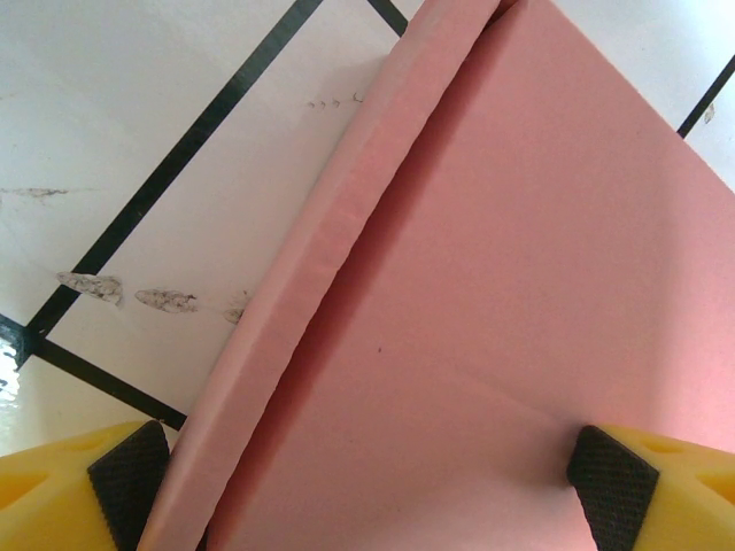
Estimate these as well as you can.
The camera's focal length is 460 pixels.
Need depth of the spot at pixel x=153, y=497 from the camera.
Close to 9 cm.
From this vantage point, how far off is the spot at pixel x=163, y=462?
It's roughly 9 cm from the lens.
Now determine: the spot at pixel x=721, y=147 or the spot at pixel x=265, y=471, which is farther from the camera?
The more distant is the spot at pixel x=721, y=147.
Check whether the distance from the camera to the spot at pixel x=392, y=43 exceeds 6 cm. (yes/no)
yes
Report the depth value at the spot at pixel x=60, y=420.
About 9 cm.
